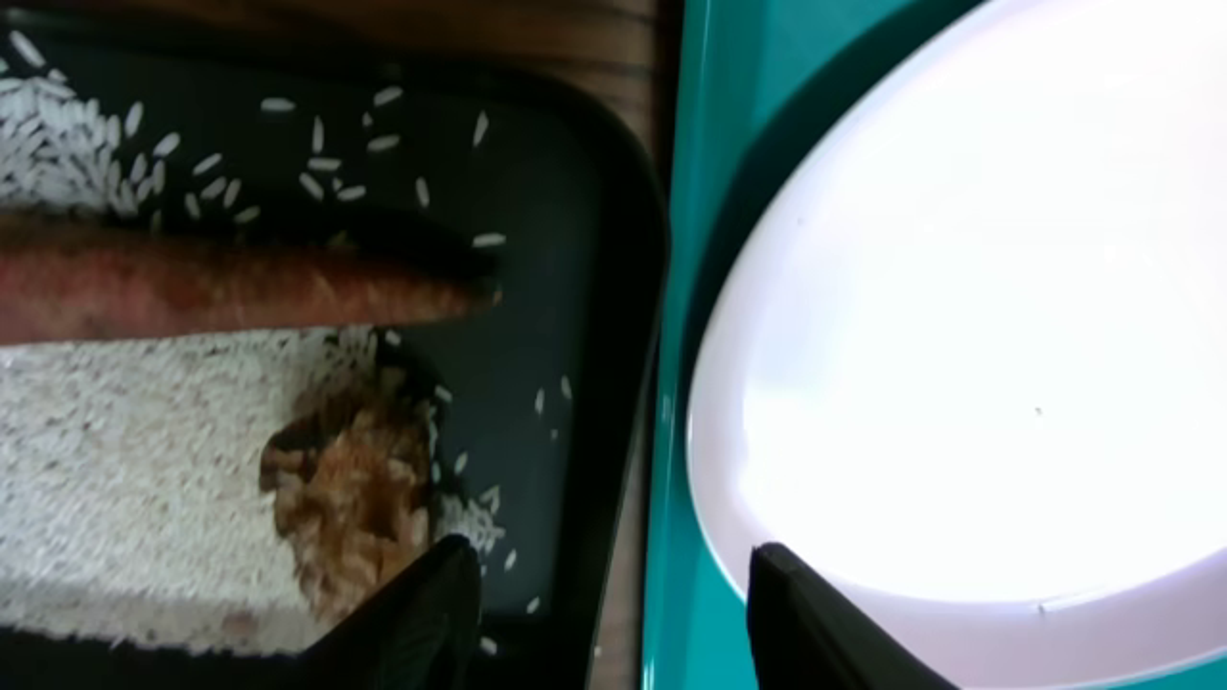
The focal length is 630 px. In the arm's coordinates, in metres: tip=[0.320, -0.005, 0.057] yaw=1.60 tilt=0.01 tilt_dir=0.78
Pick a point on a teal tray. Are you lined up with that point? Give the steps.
Teal tray: pixel (787, 58)
Going straight down, the gripper lands at: (611, 371)
Offset right in the picture ≈ 0.032 m
Offset up in the picture ≈ 0.069 m
Picture right, in the arm's axes = (cos(yaw), sin(yaw)) = (cos(1.60), sin(1.60)) = (-0.029, 1.000)
Picture up, in the arm's axes = (-sin(yaw), cos(yaw)) = (-1.000, -0.029)
Move = offset right * picture right + offset up * picture up = 0.032 * (-0.029, 1.000) + 0.069 * (-1.000, -0.029) = (-0.070, 0.030) m
New position = tip + move = (0.320, -0.005) + (-0.070, 0.030) = (0.250, 0.025) m
Length of the move = sqrt((-0.070)^2 + 0.030^2) = 0.076 m
Lined up (within 0.02 m)? 0.076 >= 0.02, so no
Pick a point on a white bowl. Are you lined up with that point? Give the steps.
White bowl: pixel (955, 430)
Going straight down, the gripper lands at: (611, 371)
Offset right in the picture ≈ 0.086 m
Offset up in the picture ≈ -0.015 m
Picture right, in the arm's axes = (cos(yaw), sin(yaw)) = (cos(1.60), sin(1.60)) = (-0.029, 1.000)
Picture up, in the arm's axes = (-sin(yaw), cos(yaw)) = (-1.000, -0.029)
Move = offset right * picture right + offset up * picture up = 0.086 * (-0.029, 1.000) + (-0.015) * (-1.000, -0.029) = (0.013, 0.086) m
New position = tip + move = (0.320, -0.005) + (0.013, 0.086) = (0.333, 0.081) m
Length of the move = sqrt(0.013^2 + 0.086^2) = 0.087 m
Lined up (within 0.02 m)? 0.087 >= 0.02, so no
